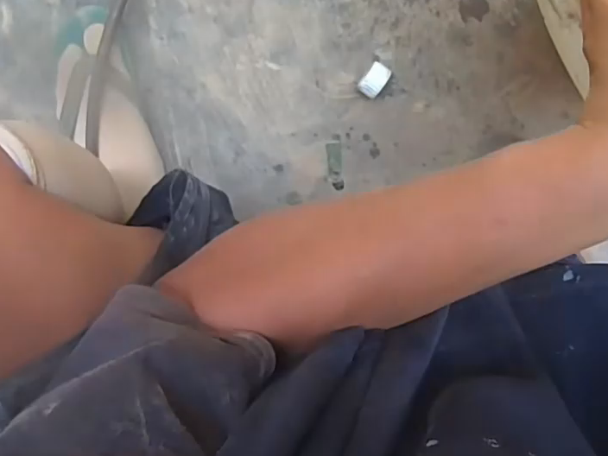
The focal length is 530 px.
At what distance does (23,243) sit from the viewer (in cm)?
18.7

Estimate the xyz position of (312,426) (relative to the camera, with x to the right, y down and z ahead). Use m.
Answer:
(0.001, 0.074, 0.190)

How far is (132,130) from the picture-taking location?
509mm

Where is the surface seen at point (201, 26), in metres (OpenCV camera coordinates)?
(-0.110, -0.202, 0.514)

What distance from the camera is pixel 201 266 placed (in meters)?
0.256

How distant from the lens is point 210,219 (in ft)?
1.101

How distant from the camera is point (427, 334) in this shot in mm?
233

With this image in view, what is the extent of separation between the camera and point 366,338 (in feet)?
0.771

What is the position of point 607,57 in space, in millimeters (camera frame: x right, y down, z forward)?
(115, -65, 172)

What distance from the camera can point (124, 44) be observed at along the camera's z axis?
518mm

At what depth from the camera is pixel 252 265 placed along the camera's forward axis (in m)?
0.237

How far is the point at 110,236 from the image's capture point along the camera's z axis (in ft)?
0.830

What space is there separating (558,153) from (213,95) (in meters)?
0.432
